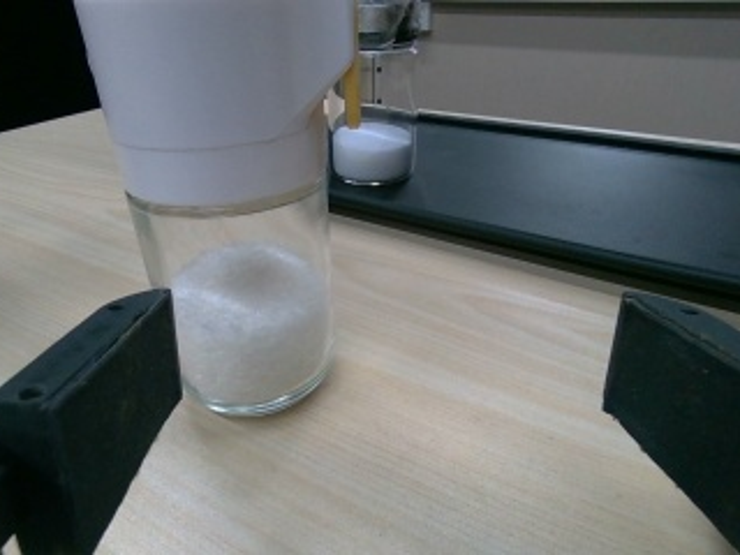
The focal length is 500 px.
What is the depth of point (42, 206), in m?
0.34
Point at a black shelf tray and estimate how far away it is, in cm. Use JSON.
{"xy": [704, 220], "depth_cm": 27.5}
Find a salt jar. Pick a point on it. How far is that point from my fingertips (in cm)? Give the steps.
Where the fingertips would meet: at (383, 307), depth ≈ 11.2 cm
Salt jar: at (373, 149), depth ≈ 31.8 cm
Ahead = object depth - fingertip depth = 31.8 - 11.2 = 20.6 cm
Right of the fingertips ≈ 1.0 cm
Down from the fingertips ≈ -8.8 cm
Total distance = √(ahead² + right² + down²) = √(20.6² + 1.0² + (-8.8)²) = 22.4 cm
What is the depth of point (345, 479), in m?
0.15
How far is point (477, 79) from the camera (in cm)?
162.7
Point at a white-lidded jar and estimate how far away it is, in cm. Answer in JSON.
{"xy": [216, 70], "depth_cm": 11.2}
